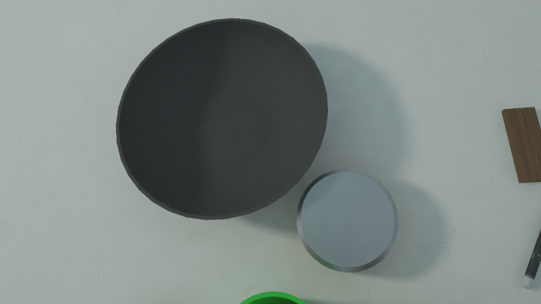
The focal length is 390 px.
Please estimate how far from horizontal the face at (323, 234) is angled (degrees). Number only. 0
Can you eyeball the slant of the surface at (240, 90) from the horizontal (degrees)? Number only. 5
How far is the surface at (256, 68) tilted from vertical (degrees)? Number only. 59
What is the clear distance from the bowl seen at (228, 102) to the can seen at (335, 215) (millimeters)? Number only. 11
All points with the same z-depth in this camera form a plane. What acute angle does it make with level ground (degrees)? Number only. 18
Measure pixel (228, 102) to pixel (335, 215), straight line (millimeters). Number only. 162
